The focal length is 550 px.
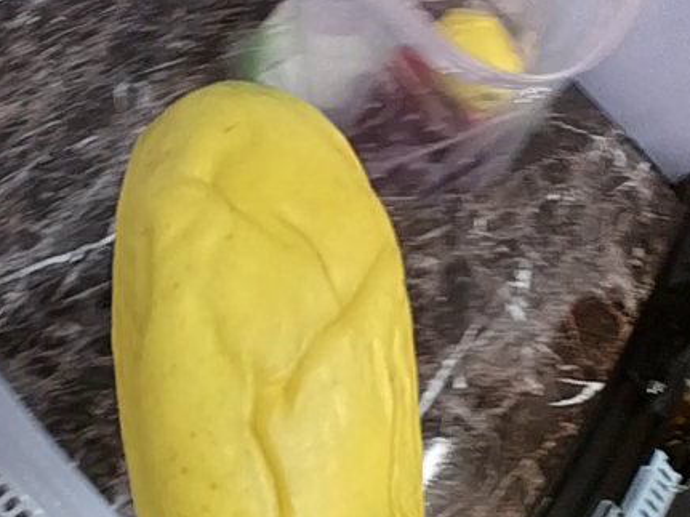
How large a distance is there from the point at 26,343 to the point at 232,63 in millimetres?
259

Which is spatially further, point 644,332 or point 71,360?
point 644,332

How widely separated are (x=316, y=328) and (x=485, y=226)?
379mm

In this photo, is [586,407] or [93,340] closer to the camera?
[93,340]

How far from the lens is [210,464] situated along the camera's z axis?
58 millimetres

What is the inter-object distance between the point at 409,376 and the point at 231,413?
0.029 metres

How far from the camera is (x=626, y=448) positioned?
39.2cm

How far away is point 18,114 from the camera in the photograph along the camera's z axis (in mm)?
336

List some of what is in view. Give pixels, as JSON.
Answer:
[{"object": "cauliflower", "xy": [300, 45]}]

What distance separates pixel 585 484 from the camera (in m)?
0.369

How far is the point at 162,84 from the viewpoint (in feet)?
1.250

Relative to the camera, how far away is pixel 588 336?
420 millimetres

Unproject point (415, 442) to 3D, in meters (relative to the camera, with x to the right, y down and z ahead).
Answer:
(0.011, 0.027, 0.078)

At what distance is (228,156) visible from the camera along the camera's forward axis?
0.068m

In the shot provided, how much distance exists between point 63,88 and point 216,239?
0.370 metres

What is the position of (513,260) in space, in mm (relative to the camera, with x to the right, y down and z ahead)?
(133, 1, 421)

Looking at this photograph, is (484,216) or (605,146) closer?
(484,216)

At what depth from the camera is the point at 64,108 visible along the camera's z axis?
0.349 meters
